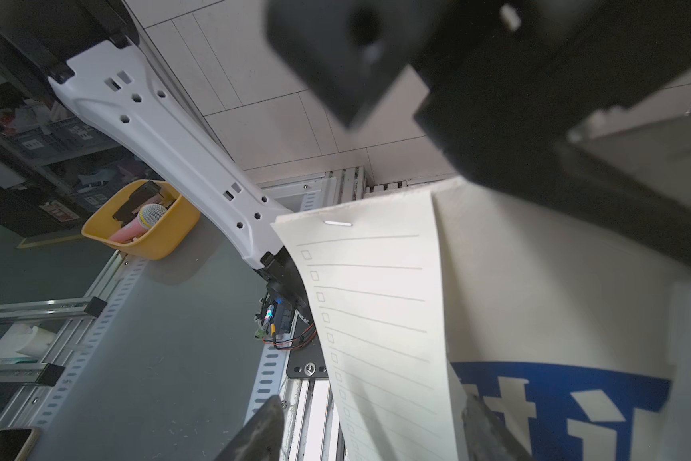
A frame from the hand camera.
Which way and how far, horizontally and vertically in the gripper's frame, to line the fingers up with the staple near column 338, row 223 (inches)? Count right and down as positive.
[-0.6, -2.0]
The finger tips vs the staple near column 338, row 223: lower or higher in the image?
lower
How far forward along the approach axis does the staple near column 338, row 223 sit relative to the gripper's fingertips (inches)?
1.6
